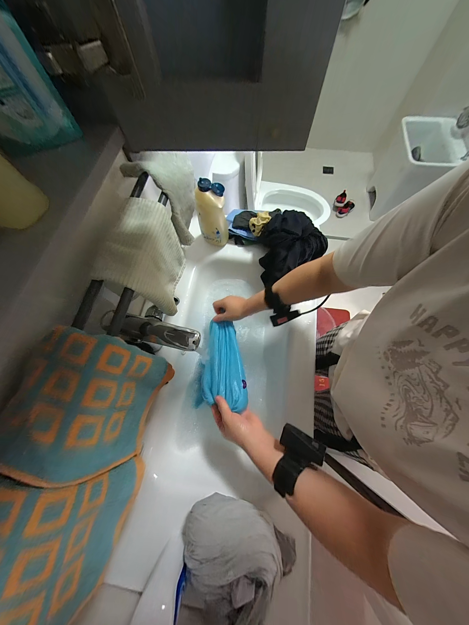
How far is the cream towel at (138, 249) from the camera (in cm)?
37.6
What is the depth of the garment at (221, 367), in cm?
50.6
